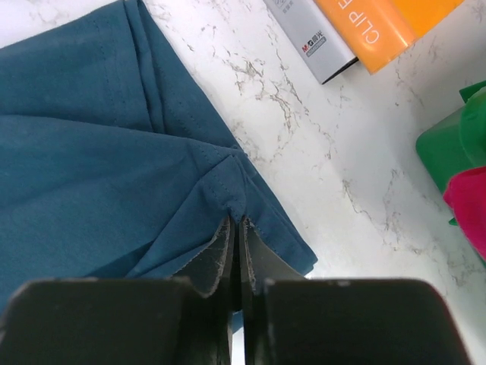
Question: Report fingertip-to-hem at pixel [220, 178] range. Use cm. Just the number.
Answer: 2.5

